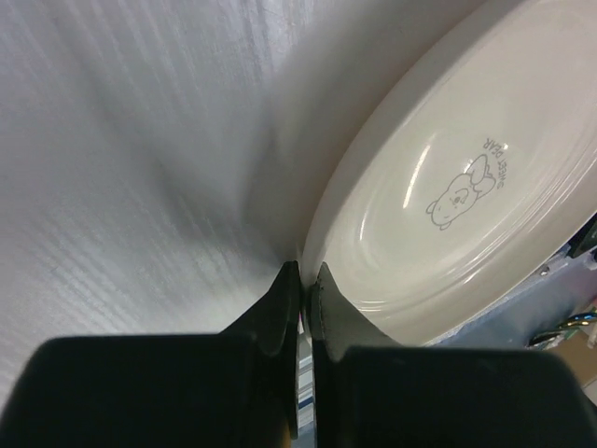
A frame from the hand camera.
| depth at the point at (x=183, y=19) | 8cm |
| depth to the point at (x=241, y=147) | 10cm |
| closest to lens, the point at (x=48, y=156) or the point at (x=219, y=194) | the point at (x=48, y=156) |
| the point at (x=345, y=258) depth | 16cm |
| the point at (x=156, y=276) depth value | 12cm |
